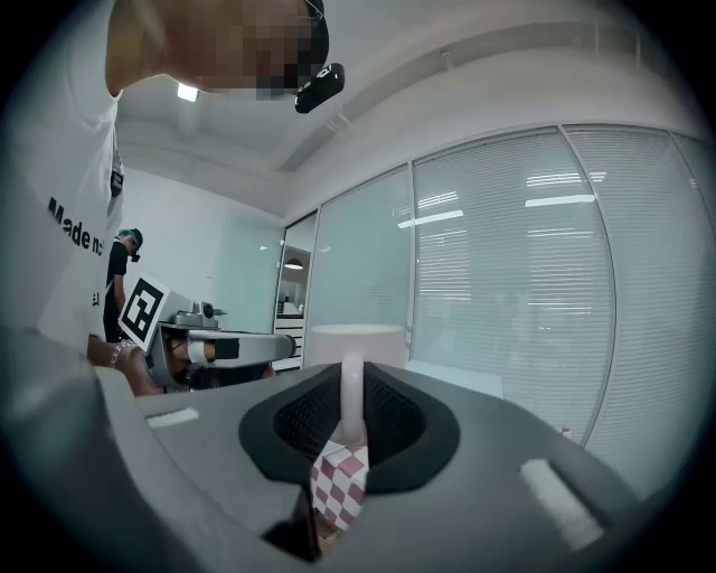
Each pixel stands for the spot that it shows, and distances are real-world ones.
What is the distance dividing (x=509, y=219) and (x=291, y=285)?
9.201 feet

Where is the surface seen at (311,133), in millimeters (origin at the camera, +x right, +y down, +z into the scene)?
(-727, -2350, 2061)

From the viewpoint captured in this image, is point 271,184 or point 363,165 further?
point 271,184

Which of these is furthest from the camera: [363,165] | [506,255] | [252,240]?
[252,240]

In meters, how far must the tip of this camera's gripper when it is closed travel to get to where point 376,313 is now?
1.191

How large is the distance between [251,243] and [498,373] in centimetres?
326.5

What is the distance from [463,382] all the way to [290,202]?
3451 mm

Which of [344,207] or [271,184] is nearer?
[344,207]

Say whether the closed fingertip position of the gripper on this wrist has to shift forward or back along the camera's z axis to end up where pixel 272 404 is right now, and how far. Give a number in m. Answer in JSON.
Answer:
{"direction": "back", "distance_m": 0.050}

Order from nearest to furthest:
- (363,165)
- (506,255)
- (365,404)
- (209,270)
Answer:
(365,404)
(506,255)
(363,165)
(209,270)

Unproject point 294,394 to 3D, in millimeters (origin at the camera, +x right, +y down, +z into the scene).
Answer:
(-29, 50, 66)

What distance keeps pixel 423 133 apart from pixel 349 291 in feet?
5.263

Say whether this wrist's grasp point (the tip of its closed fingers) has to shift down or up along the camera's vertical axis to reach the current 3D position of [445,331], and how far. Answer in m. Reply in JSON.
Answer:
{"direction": "down", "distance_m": 0.225}

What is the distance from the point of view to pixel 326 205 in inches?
79.04

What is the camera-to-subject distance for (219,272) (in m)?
2.098

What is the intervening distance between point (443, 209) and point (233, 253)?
9.168ft

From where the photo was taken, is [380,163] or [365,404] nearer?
[365,404]

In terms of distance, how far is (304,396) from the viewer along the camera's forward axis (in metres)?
0.069

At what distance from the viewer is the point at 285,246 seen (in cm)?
286.7

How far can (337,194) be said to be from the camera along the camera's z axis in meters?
1.841

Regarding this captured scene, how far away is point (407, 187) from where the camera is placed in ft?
3.990

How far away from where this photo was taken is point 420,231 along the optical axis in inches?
43.69

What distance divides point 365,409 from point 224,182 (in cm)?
345.9

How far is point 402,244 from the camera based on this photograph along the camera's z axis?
119.6 centimetres

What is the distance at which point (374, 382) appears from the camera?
8.9 centimetres

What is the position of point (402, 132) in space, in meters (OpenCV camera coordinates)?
(0.438, -1.522, 1.323)

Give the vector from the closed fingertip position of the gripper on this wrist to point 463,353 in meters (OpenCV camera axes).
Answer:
(0.597, 0.330, 0.713)
